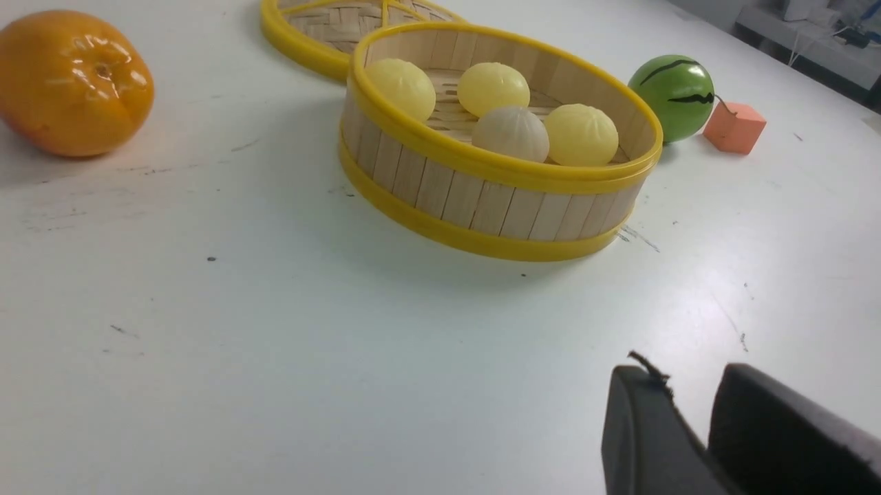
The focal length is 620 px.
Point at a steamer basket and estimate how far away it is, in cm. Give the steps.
Location: (482, 205)
Edge pixels: (344, 100), (642, 185)
Apparent size = sqrt((642 - 344)^2 + (185 - 100)^2) = 310 px
Physical size ≈ 19.9 cm
Depth = focal length * physical size / apparent size = 620 * 19.9 / 310 = 39.8 cm
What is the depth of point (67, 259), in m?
0.31
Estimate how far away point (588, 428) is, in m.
0.30
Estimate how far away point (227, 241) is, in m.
0.34
